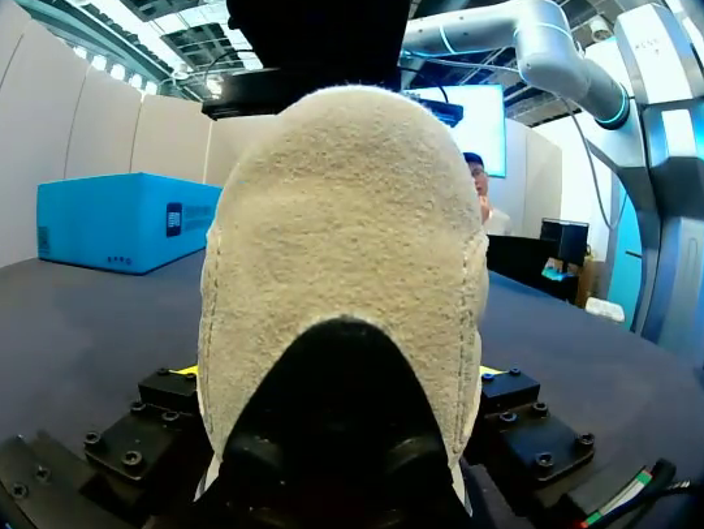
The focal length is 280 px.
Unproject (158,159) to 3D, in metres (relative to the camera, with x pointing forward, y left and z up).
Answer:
(1.907, 1.753, 0.934)

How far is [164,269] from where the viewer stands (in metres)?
0.35

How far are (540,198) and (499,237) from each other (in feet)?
6.59

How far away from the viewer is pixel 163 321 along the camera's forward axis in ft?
0.64

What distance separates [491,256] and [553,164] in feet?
7.78

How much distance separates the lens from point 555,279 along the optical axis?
1787 mm

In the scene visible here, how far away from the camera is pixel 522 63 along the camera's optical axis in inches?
11.95

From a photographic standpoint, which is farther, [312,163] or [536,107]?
[536,107]

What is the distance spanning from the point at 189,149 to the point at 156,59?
4.17 meters

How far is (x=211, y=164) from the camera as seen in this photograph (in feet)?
7.55

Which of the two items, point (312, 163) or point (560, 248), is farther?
point (560, 248)

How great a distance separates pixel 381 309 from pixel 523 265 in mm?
975

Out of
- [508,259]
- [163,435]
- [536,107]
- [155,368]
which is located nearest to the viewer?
[163,435]

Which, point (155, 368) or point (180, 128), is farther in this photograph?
point (180, 128)

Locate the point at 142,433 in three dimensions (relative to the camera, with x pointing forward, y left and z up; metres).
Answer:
(0.041, 0.048, -0.041)

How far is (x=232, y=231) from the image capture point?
5.5cm

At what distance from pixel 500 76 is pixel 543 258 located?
4.45 meters

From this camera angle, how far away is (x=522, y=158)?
2023mm

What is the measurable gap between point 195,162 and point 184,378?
109.84 inches

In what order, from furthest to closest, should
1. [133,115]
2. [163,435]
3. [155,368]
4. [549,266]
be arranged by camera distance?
[549,266] > [133,115] > [155,368] > [163,435]

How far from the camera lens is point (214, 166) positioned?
7.571 feet

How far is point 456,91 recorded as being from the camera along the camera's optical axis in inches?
60.63

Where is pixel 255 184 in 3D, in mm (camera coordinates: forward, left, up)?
(55, 21, 17)
